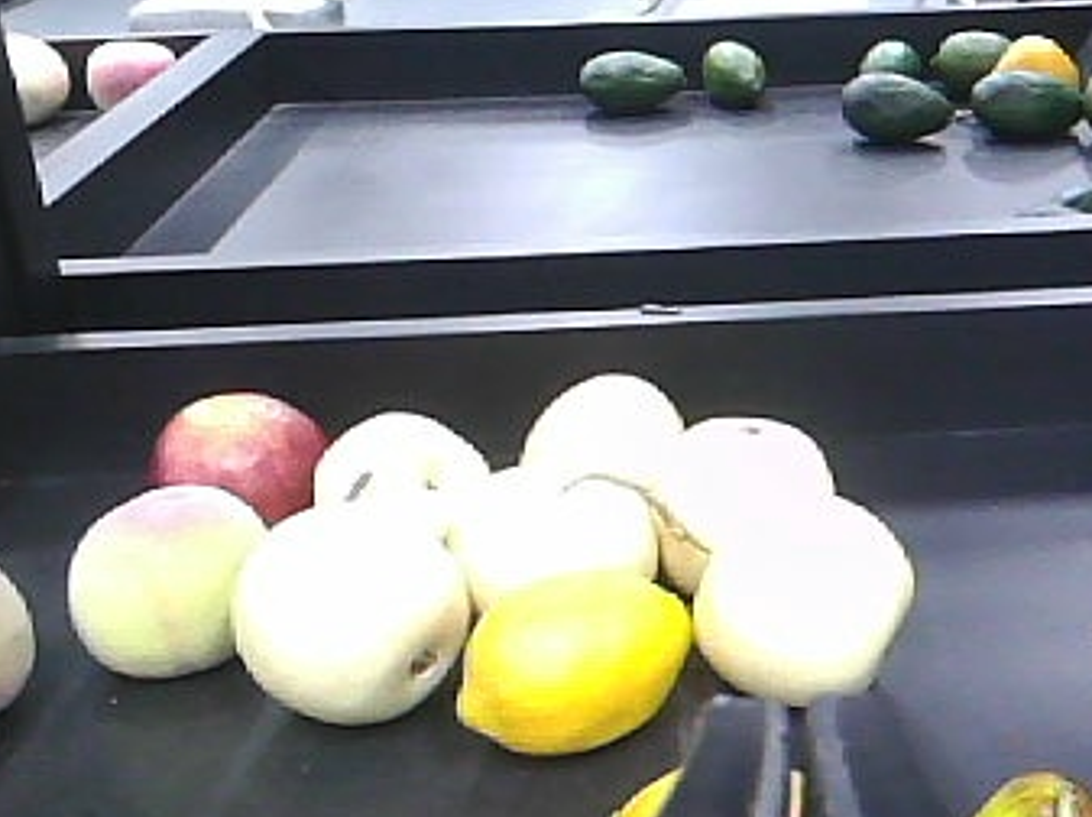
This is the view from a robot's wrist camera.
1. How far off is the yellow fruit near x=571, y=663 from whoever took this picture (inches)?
22.6
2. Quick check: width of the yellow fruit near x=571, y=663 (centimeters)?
8.0
